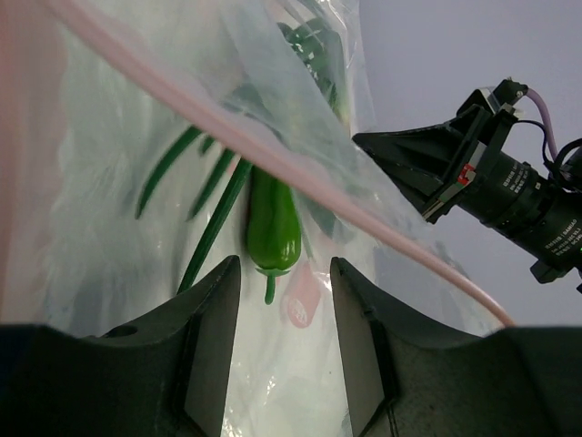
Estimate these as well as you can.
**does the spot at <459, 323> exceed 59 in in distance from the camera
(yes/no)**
no

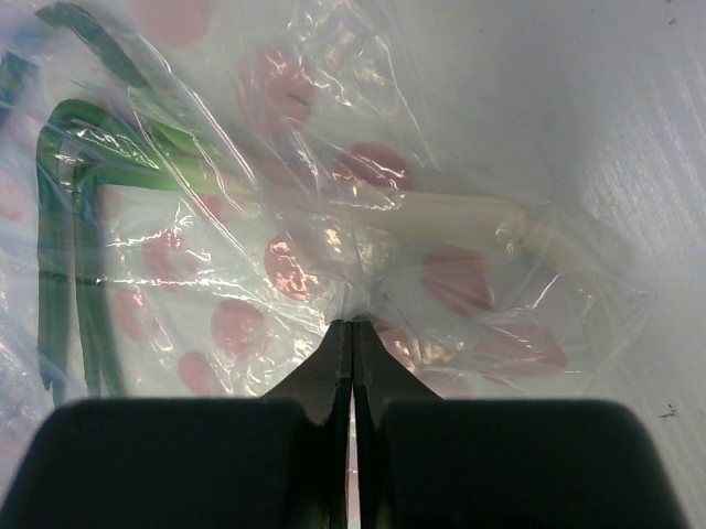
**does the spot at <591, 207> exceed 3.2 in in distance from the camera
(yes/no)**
yes

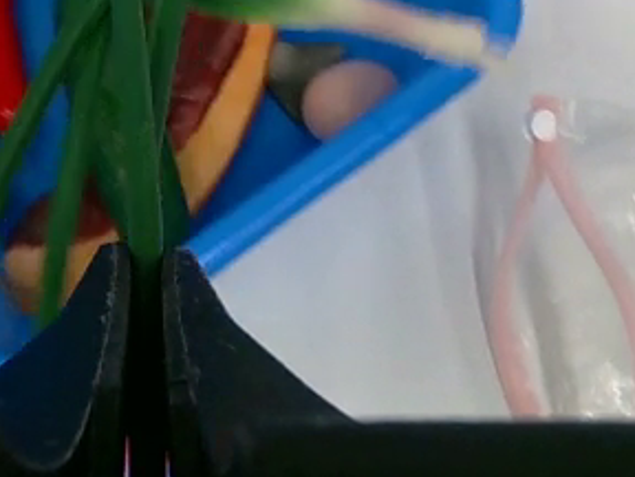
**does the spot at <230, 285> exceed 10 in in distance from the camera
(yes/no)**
yes

